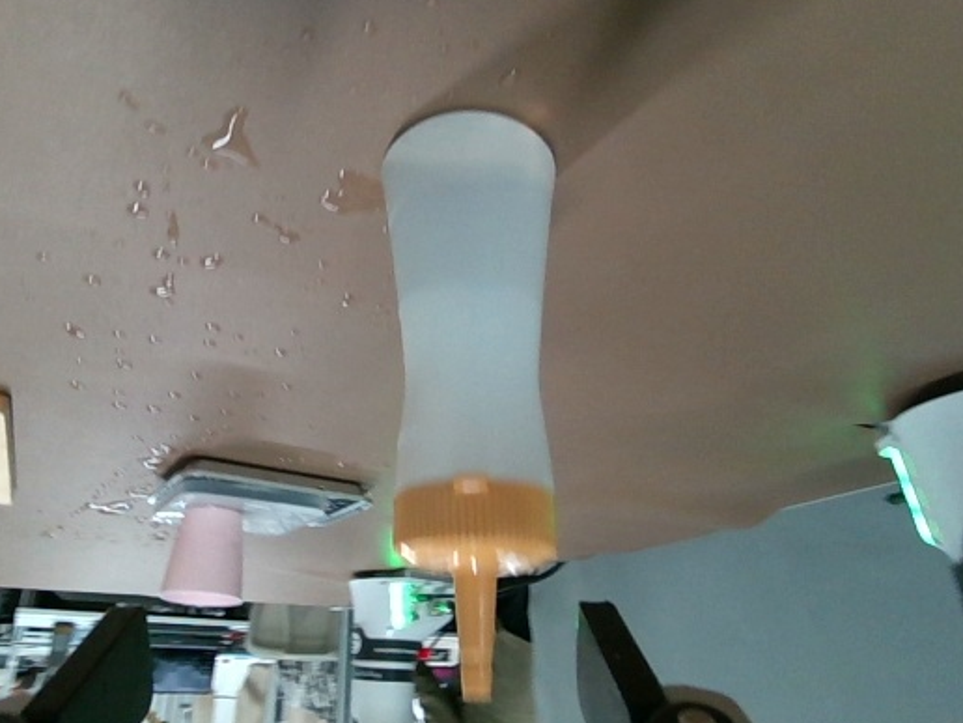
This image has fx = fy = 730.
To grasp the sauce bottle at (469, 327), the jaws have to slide right.
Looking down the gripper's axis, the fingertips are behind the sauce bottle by 8.5 cm.
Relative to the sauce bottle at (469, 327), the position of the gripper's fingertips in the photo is lower.
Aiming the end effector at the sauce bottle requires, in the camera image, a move up.
